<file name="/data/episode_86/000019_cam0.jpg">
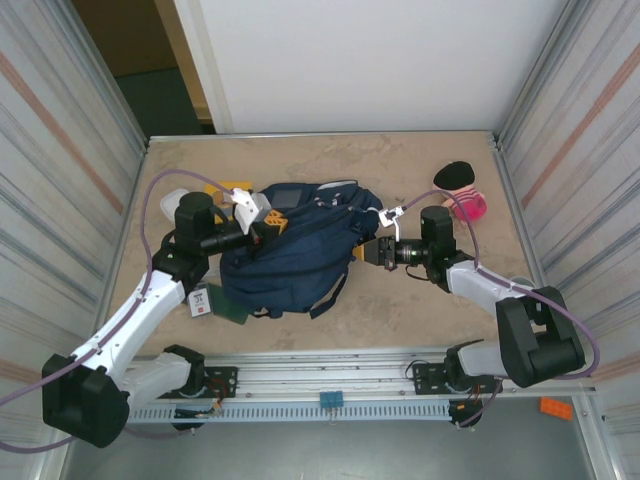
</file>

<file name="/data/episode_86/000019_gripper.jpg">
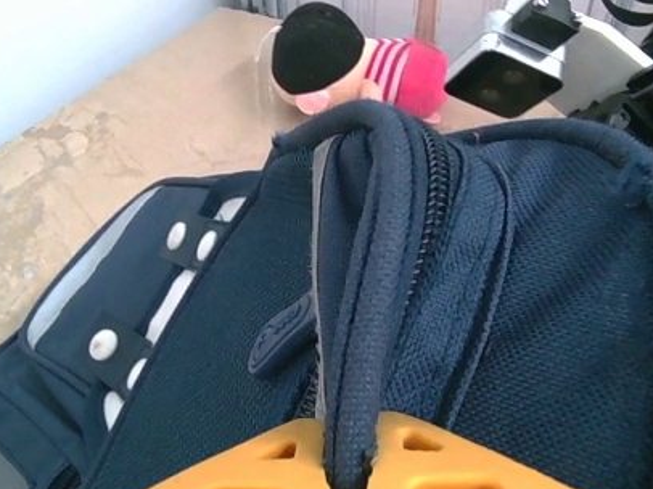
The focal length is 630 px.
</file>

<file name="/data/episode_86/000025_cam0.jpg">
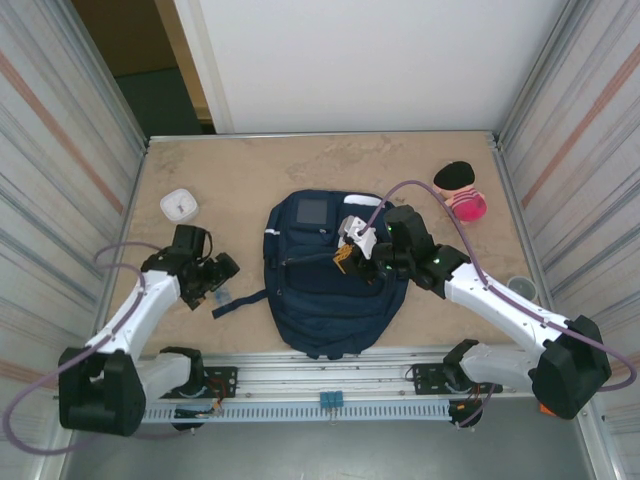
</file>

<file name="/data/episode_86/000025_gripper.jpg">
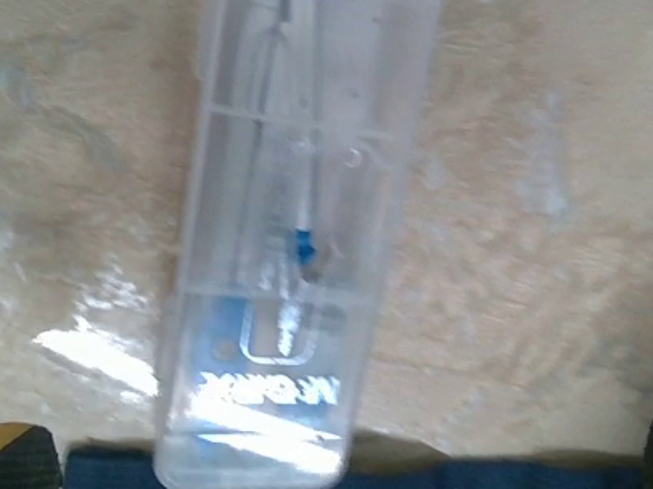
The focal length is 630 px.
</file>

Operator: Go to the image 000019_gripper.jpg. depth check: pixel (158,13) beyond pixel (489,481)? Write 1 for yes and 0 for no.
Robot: 1
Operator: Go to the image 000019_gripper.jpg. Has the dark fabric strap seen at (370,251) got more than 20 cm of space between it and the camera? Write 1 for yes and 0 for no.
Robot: 0
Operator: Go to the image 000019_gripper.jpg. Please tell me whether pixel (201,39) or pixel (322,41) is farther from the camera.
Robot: Pixel (201,39).
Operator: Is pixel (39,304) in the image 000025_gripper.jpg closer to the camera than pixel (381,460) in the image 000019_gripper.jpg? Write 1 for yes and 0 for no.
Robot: 0
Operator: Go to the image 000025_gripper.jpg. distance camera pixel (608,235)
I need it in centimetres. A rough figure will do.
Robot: 16 cm.
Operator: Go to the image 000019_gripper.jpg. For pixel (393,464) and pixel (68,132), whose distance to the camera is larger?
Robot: Pixel (68,132).
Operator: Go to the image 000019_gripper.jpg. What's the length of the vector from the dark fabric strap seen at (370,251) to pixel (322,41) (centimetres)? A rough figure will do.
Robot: 53 cm.
